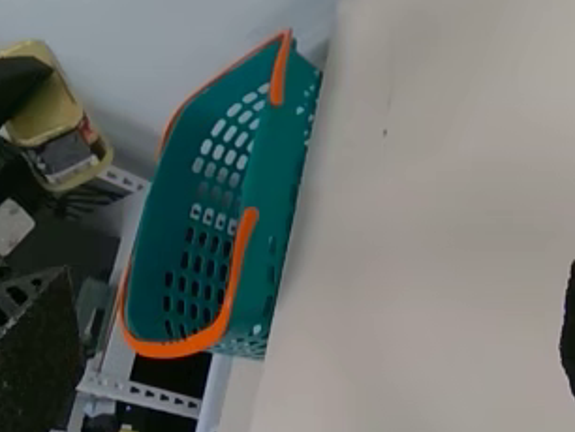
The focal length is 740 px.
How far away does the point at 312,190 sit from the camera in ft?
2.617

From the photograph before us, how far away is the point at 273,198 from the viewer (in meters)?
0.793

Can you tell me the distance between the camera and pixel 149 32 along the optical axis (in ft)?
3.888

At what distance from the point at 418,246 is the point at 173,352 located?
12.91 inches

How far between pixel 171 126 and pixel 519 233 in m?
0.632

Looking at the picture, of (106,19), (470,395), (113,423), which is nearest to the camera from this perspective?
(470,395)

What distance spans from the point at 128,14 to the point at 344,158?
533 millimetres

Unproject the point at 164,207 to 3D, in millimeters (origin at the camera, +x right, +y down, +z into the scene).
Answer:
(-161, -9, 1008)

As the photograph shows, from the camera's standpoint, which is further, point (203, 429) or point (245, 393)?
point (203, 429)

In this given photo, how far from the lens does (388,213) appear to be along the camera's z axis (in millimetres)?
675

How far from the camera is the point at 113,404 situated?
150.8 centimetres

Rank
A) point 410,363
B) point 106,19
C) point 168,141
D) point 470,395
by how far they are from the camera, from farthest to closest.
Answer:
point 106,19
point 168,141
point 410,363
point 470,395

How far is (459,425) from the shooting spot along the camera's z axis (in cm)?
51.2

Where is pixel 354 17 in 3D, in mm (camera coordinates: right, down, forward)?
(78, -224, 863)

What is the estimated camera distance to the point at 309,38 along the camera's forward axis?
111.6 cm

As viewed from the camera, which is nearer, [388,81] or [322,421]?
[322,421]

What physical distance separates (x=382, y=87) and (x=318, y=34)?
0.367m

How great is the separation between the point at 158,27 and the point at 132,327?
479 millimetres

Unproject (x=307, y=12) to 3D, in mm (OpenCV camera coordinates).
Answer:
(30, -281, 1062)

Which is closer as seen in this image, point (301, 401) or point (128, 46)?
point (301, 401)

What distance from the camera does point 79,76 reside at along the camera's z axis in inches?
53.06

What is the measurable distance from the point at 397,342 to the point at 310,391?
0.378 ft

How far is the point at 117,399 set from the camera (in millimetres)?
1372
